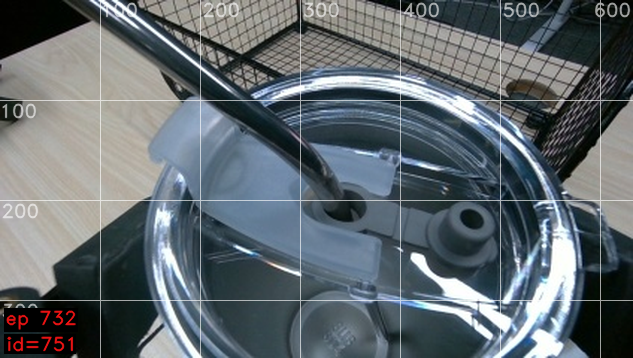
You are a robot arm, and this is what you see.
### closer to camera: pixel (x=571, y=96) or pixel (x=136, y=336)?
Pixel (x=136, y=336).

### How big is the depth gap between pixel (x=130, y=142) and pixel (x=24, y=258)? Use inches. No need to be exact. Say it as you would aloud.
Three inches.

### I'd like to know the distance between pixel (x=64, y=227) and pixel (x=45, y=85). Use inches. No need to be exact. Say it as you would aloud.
Nine inches.

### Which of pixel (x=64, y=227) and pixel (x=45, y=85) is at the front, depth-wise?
Pixel (x=64, y=227).

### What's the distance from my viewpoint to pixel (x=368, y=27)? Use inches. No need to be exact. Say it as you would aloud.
Seventeen inches.

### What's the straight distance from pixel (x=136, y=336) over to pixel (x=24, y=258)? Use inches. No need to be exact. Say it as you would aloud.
Ten inches.

